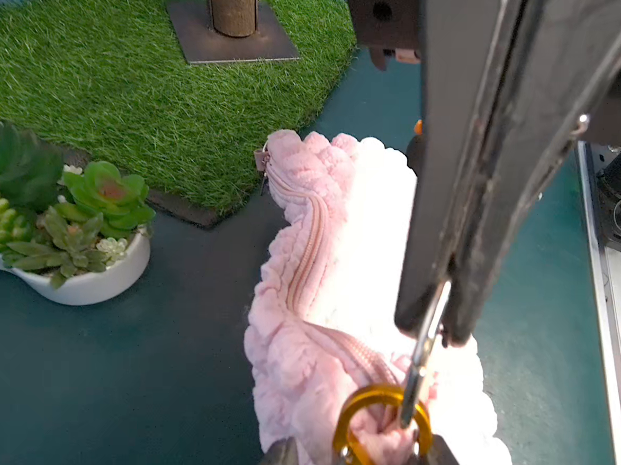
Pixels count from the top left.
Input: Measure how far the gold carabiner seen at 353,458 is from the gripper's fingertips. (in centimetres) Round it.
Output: About 1 centimetre
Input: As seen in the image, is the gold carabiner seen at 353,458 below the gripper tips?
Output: Yes
